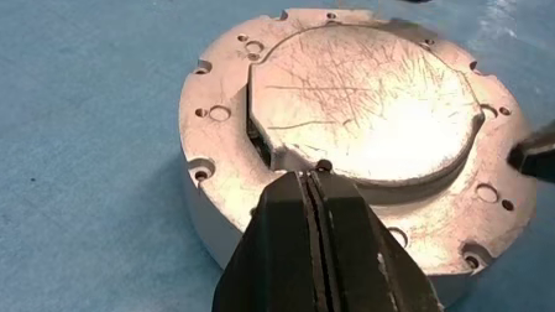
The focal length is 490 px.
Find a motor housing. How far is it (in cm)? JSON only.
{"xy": [360, 145], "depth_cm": 11.0}
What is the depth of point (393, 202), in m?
0.107
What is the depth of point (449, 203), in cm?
10.9
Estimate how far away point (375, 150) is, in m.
0.109
